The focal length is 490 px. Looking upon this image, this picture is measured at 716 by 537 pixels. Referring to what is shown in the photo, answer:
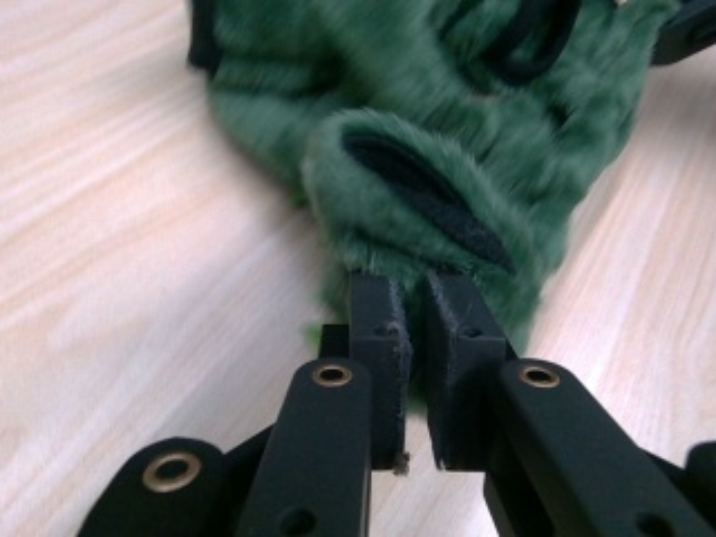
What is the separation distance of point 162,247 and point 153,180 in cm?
3.1

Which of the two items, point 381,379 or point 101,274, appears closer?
point 381,379

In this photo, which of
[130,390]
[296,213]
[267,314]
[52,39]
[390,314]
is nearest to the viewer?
[390,314]

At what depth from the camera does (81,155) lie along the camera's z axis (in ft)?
0.590

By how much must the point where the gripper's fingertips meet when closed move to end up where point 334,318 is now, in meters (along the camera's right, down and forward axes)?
(-0.019, 0.009, 0.049)

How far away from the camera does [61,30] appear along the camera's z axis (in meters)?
0.215

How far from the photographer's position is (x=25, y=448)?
4.98 inches

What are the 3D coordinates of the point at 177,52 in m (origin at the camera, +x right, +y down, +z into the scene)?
(-0.082, -0.098, 0.220)

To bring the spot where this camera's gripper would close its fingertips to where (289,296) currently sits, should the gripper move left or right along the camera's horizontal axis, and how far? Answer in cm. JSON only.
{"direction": "left", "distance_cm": 3.4}

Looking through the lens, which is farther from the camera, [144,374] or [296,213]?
[296,213]

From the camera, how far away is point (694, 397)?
0.173 meters

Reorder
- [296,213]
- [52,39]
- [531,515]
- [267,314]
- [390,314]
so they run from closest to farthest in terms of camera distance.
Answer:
1. [531,515]
2. [390,314]
3. [267,314]
4. [296,213]
5. [52,39]

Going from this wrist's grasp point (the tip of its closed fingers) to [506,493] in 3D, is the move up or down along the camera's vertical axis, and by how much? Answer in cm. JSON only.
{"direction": "down", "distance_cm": 2.6}

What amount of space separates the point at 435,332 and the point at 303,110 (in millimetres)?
120

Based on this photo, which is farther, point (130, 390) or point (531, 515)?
point (130, 390)

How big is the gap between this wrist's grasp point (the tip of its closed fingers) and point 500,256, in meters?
0.028

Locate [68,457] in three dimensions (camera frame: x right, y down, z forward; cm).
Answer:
(-7.6, 5.0, 12.7)

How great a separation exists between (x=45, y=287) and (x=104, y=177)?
0.047 metres

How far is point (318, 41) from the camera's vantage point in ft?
0.550

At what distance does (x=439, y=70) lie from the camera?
6.11 inches

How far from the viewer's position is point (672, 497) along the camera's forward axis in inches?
1.95

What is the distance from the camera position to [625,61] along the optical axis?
168 millimetres

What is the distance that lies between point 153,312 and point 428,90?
0.112m

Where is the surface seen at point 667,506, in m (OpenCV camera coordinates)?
(0.031, 0.024, 0.049)

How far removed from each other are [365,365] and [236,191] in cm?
12.1

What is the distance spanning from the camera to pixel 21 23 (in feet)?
0.696

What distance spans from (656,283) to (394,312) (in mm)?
159
